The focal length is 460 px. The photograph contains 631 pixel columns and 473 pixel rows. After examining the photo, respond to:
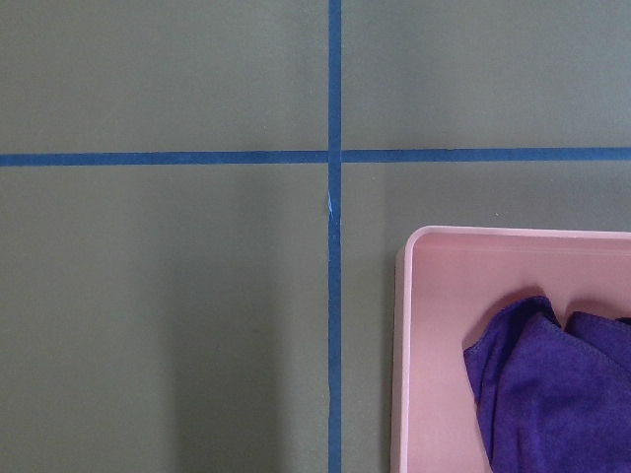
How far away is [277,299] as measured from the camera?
0.364 metres

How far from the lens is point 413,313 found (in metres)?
0.356

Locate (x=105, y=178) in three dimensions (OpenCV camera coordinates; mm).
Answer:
(-172, -46, 371)

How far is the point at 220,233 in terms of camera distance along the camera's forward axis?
36.7cm

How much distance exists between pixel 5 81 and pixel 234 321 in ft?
0.905

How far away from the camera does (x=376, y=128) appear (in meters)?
0.364

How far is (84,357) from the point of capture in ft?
1.207

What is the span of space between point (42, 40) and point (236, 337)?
29.3 centimetres

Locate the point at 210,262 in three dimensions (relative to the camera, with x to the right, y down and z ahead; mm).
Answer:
(-85, 22, 366)

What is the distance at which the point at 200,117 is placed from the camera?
370 mm

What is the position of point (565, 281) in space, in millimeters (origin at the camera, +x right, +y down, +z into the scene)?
(192, 36, 352)

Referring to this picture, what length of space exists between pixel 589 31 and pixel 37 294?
490 mm

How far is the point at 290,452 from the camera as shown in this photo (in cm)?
36.0

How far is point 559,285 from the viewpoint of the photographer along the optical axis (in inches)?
13.88

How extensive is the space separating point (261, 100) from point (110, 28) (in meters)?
0.139

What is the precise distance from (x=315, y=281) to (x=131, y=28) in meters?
0.257

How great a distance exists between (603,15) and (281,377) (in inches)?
15.17

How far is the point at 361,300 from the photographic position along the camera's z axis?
361mm
